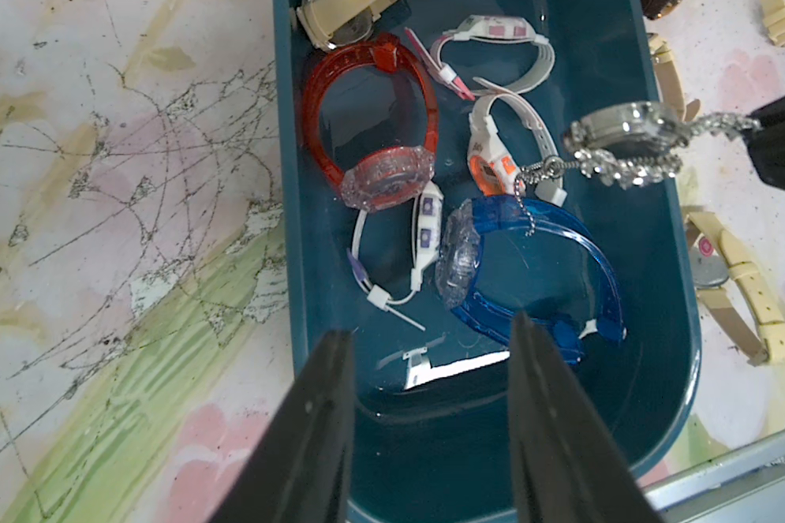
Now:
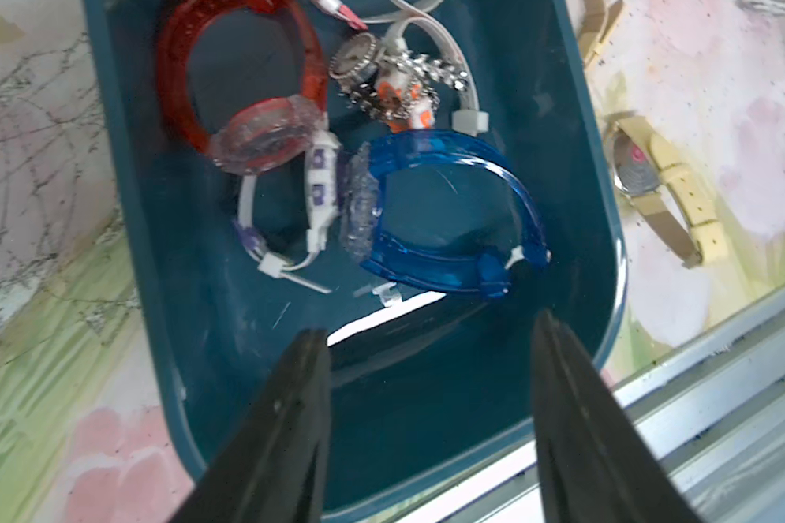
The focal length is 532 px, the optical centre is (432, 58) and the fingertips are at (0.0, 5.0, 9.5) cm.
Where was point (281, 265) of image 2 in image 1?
[386, 298]
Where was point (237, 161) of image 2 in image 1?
[364, 196]
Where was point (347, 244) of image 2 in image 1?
[443, 290]
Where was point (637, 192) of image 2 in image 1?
[703, 285]
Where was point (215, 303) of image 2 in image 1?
[321, 324]
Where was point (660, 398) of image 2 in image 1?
[713, 501]
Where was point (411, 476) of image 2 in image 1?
[486, 513]
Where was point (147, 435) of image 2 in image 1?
[245, 438]
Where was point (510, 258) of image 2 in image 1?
[583, 329]
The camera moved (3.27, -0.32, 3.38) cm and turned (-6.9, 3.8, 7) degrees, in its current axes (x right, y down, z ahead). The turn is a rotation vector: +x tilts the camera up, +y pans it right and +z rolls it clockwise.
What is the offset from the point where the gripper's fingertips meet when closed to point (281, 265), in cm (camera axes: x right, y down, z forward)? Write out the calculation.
In image 1: (386, 298)
Lens distortion: small
Corrected for the turn = (386, 298) rotated by (6.9, -3.8, -7) degrees = (378, 232)
Shift in x = 378 − 281 = 97 px
Pixels from centre = 378 − 432 = -54 px
Depth = (focal length × move right − pixels from centre × move ahead) / shift = (532 × 3.27 − (-54) × 3.38) / 97 = (1739.64 − (-182.52)) / 97 = 1922.16 / 97 = 19.8 cm
Right of the camera ≈ -5.6 cm
Down from the camera ≈ 7.2 cm
From the fingertips = (right, down, depth) − fingertips = (-5.6, 7.2, 19.8) − (0.0, 5.0, 9.5) = (-5.6, 2.2, 10.3) cm
Would closing now pinch that exact spot? no
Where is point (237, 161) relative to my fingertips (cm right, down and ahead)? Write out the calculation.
In image 1: (364, 196)
Lens distortion: small
Corrected for the turn = (364, 196) rotated by (6.9, -3.8, -7) degrees = (343, 140)
Shift in x = 343 − 237 = 106 px
Pixels from centre = 343 − 432 = -89 px
Depth = (focal length × move right − pixels from centre × move ahead) / shift = (532 × 3.27 − (-89) × 3.38) / 106 = (1739.64 − (-300.82)) / 106 = 2040.46 / 106 = 19.2 cm
Right of the camera ≈ -7.0 cm
Down from the camera ≈ 3.5 cm
From the fingertips = (right, down, depth) − fingertips = (-7.0, 3.5, 19.2) − (0.0, 5.0, 9.5) = (-7.0, -1.5, 9.7) cm
Would closing now pinch that exact spot? no
